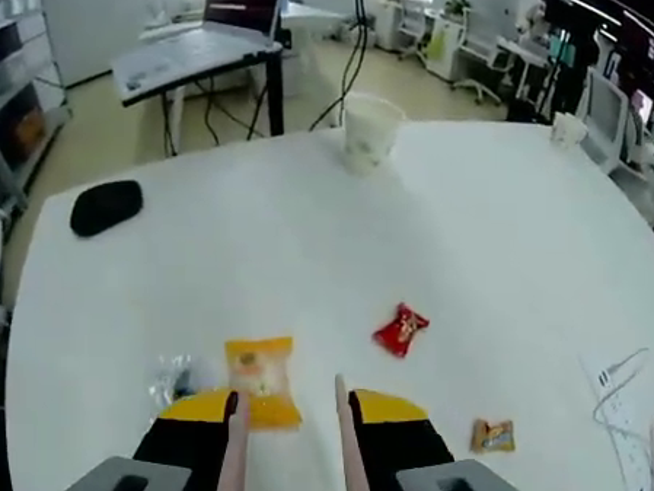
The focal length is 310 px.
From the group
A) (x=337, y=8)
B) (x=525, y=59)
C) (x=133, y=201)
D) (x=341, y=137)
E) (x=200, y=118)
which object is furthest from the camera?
(x=337, y=8)

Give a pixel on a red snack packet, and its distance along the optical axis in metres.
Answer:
(401,328), 0.241 metres

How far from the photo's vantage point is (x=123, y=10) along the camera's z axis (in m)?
2.35

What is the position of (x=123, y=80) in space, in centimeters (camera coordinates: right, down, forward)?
(-31.2, -26.5, 35.8)

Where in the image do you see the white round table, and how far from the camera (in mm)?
(259,238), 302 mm

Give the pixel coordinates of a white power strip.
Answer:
(616, 391)

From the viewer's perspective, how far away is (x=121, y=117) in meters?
2.04

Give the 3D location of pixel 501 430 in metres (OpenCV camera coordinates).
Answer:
(0.147, 0.147, 0.189)

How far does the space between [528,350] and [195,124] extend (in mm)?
2251

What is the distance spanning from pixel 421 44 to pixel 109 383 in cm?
437.8

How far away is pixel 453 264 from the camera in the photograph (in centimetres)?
30.4

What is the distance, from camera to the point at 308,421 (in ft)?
0.64

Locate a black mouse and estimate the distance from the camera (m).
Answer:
[105, 207], 0.284 m

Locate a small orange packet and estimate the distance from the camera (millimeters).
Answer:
(493, 434), 186 millimeters

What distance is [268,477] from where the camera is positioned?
0.542ft

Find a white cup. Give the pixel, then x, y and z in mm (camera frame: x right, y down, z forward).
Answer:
(370, 130), at (52, -130, 333)

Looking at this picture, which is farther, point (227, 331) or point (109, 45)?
point (109, 45)

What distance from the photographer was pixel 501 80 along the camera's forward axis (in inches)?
116.20

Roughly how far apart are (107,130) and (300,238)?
252.6 centimetres

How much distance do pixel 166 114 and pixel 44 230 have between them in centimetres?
51.1

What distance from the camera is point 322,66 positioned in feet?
9.78

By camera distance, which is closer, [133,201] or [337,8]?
[133,201]

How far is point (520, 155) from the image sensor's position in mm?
499
